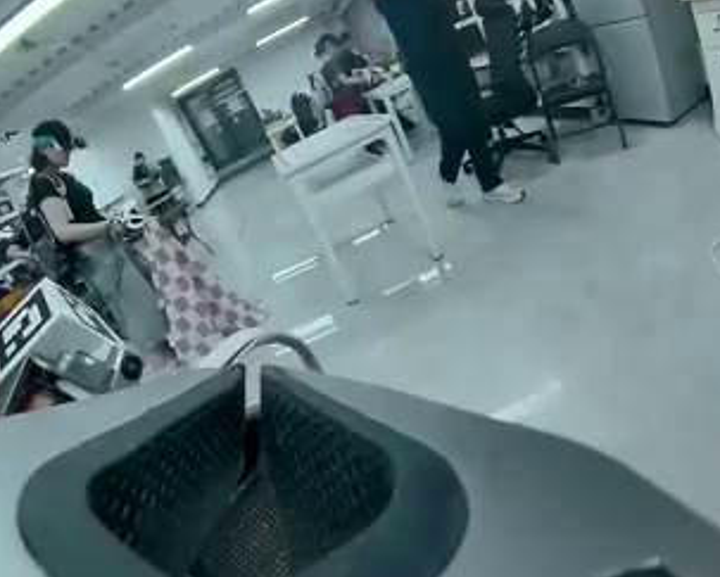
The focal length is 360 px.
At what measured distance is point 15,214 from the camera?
2.318m

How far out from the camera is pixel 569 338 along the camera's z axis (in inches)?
46.36

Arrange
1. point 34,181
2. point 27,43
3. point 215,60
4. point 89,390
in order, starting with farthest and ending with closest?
point 215,60 > point 27,43 > point 34,181 > point 89,390

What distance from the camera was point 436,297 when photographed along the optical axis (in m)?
1.614

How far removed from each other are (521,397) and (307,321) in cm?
107.0

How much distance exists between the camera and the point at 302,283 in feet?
7.159

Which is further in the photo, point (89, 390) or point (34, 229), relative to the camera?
point (34, 229)

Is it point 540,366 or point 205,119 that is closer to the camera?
point 540,366

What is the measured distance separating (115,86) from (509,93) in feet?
14.898

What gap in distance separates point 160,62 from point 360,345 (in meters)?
4.398

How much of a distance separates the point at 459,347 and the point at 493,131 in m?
1.548

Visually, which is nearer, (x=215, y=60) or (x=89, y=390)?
(x=89, y=390)

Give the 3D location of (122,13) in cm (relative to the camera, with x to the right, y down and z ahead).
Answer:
(-224.0, -267.6, 231.1)

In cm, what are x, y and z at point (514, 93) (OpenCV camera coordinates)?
(97.3, -108.8, 193.8)

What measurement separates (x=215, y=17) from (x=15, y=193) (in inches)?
135.33

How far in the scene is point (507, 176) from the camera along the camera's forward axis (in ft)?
7.218

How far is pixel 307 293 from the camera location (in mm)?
2081

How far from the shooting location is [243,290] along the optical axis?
96.19 inches

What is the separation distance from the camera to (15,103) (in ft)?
7.728

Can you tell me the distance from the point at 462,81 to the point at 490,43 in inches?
25.64

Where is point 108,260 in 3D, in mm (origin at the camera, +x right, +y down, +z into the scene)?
(-1133, -85, 1377)

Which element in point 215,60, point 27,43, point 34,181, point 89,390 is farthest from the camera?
point 215,60

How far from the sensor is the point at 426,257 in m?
1.887
